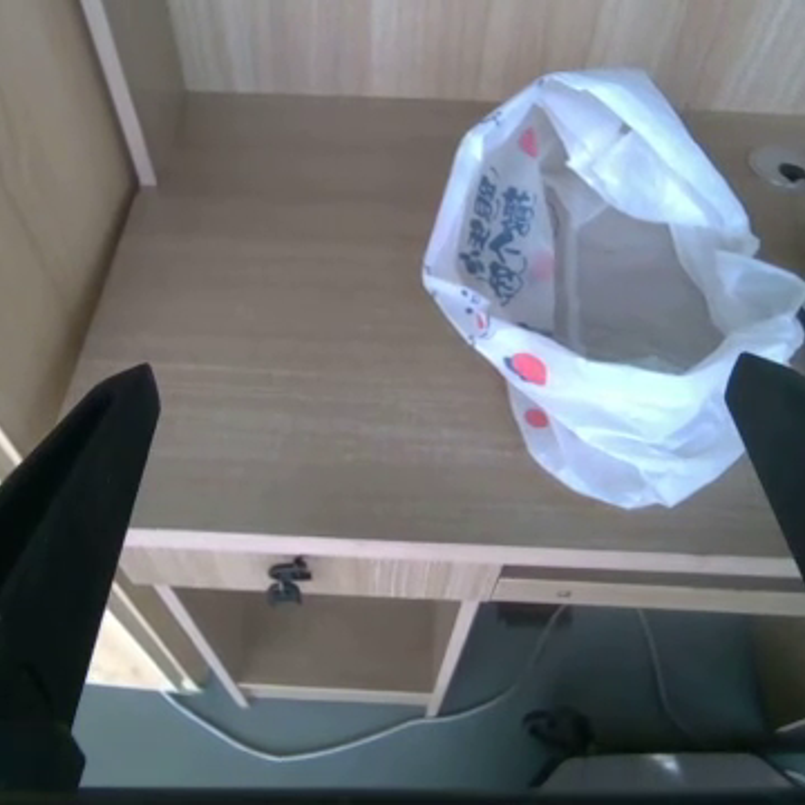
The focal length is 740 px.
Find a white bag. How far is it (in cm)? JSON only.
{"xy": [602, 287], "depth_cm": 59.2}
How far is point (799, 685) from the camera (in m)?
1.015
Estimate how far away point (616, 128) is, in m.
0.547
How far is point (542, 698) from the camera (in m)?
1.104
